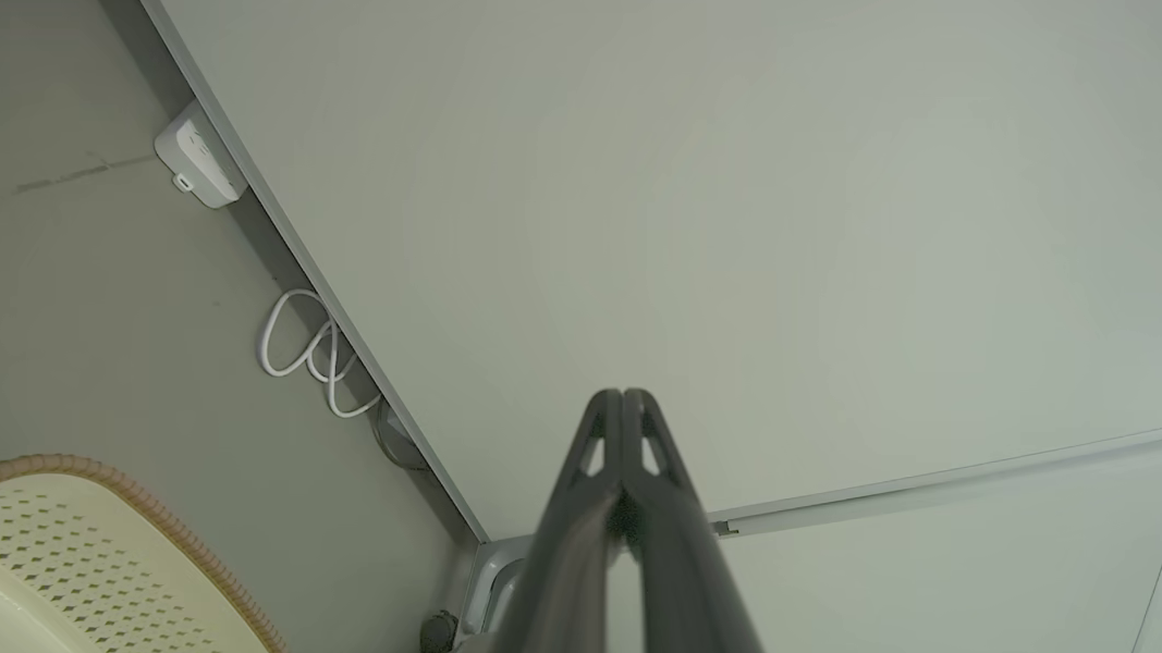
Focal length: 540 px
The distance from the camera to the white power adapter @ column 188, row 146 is 58 cm.
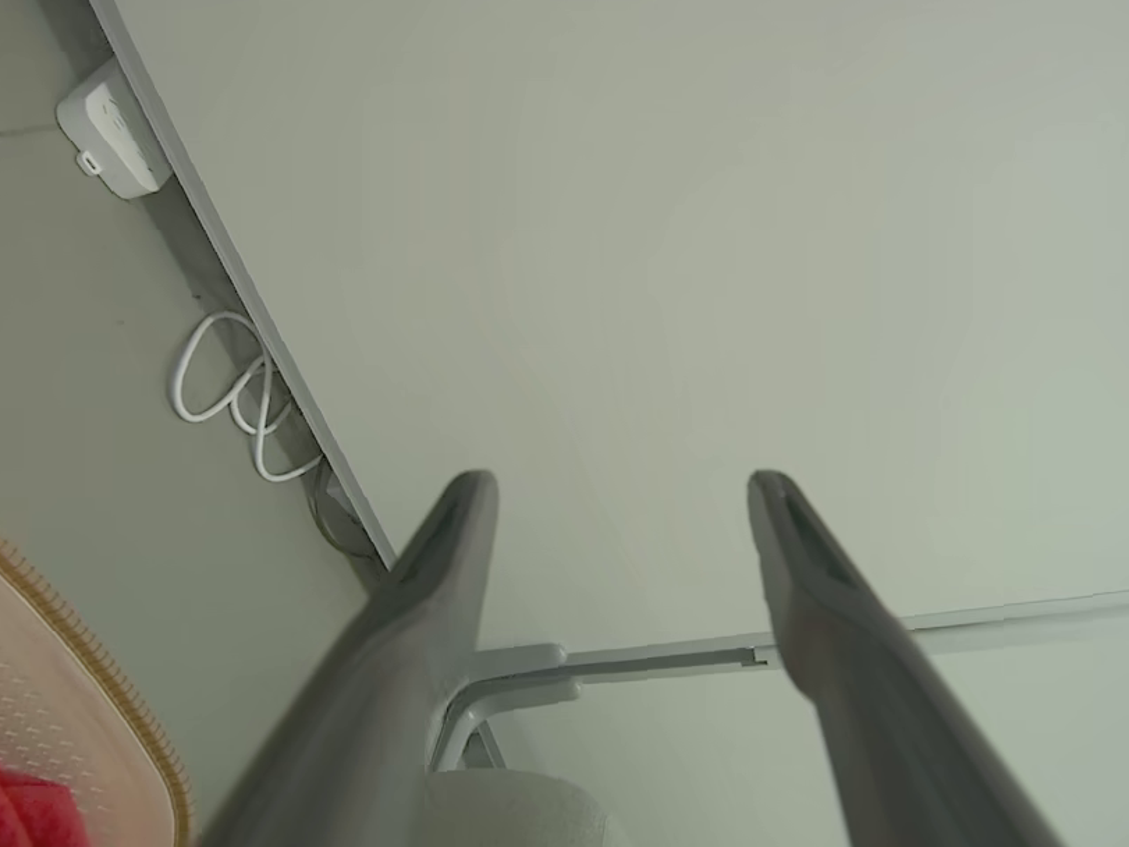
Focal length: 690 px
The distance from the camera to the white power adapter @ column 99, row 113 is 57 cm.
